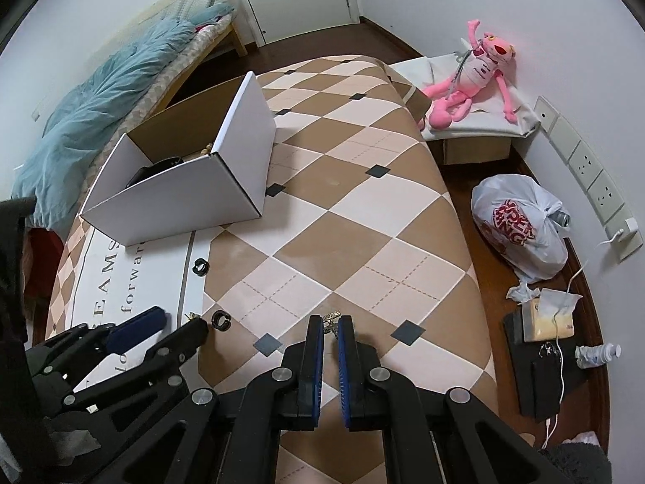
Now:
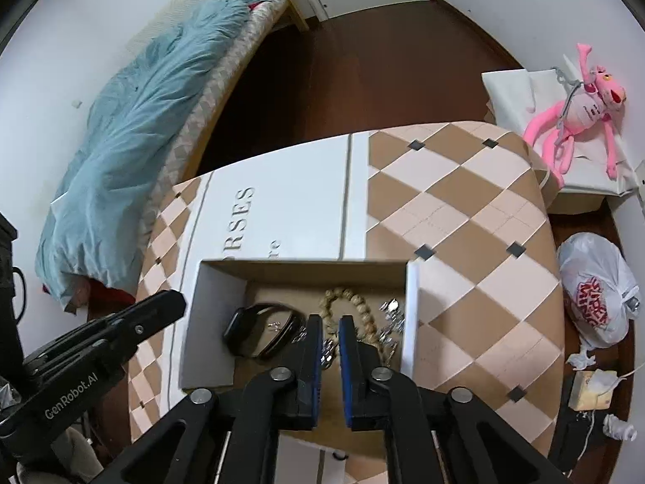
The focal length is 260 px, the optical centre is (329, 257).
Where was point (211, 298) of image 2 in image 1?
[126, 160]
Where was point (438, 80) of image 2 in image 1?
hidden
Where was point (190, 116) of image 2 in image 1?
[135, 107]
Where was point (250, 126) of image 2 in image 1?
hidden
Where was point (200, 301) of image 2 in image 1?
[117, 156]
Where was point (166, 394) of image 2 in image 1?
[74, 295]
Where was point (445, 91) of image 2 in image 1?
hidden
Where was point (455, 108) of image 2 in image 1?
hidden
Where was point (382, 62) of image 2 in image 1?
hidden
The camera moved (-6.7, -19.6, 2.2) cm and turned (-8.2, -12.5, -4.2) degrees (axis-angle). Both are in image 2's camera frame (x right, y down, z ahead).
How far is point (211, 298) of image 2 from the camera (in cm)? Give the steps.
Match in image 1: (126, 160)
Lens distortion: too large to triangulate
Depth ≈ 21.6 cm
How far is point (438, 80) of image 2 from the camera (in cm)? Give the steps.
Match in image 1: hidden, so can't triangulate
Depth ≈ 83.4 cm
